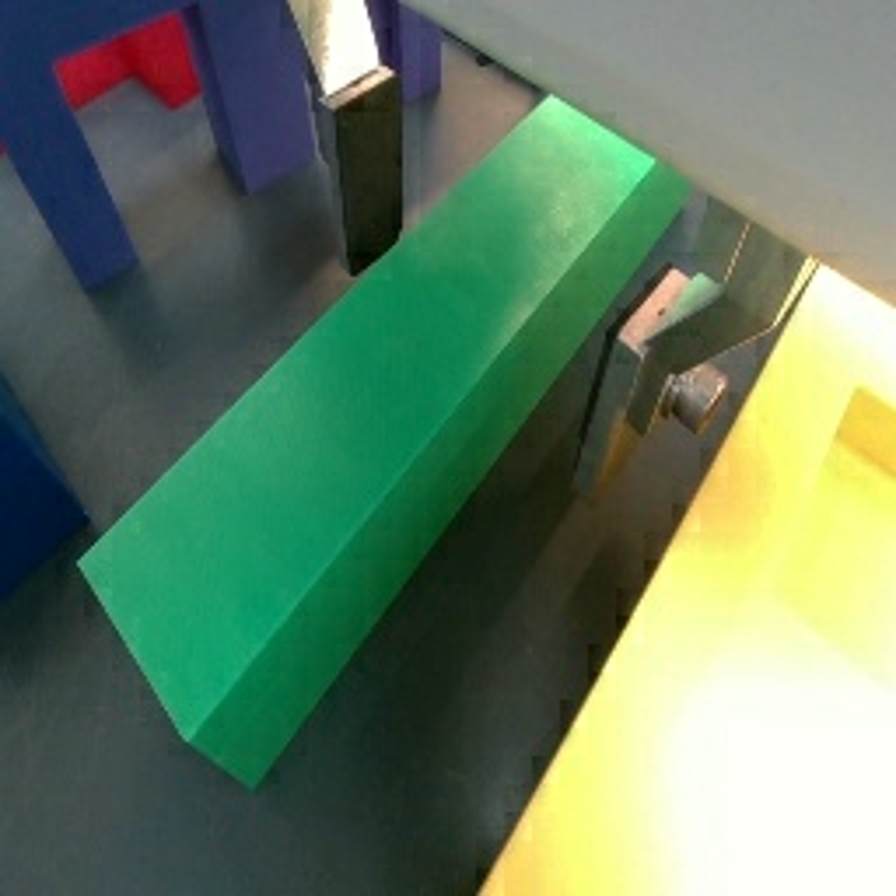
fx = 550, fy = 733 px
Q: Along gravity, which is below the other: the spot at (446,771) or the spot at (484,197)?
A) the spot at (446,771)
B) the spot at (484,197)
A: A
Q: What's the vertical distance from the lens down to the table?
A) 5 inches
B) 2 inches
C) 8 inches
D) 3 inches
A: A
